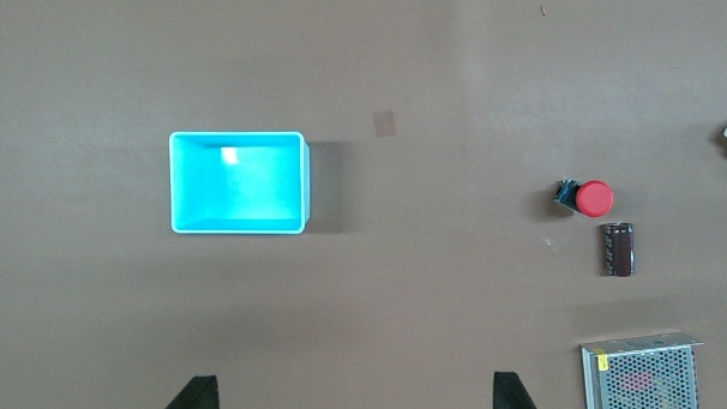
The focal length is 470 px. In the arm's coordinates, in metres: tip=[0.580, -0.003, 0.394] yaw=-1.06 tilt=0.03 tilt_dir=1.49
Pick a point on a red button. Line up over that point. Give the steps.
Red button: pixel (595, 194)
Spot straight below the gripper: (388, 236)
Error right in the picture ≈ 0.216 m
Error up in the picture ≈ 0.051 m
Picture right, in the arm's axes = (cos(yaw), sin(yaw)) = (cos(-1.06), sin(-1.06)) = (0.489, -0.872)
Picture up, in the arm's axes = (-sin(yaw), cos(yaw)) = (0.872, 0.489)
Move = error right × picture right + error up × picture up = 0.216 × (0.489, -0.872) + 0.051 × (0.872, 0.489) = (0.150, -0.163) m
Target = tip + move = (0.580, -0.003) + (0.150, -0.163) = (0.730, -0.166) m
Distance to move = √(0.150² + (-0.163)²) = 0.222 m
Already lined up (within 0.02 m)? 0.222 ≥ 0.02, so no
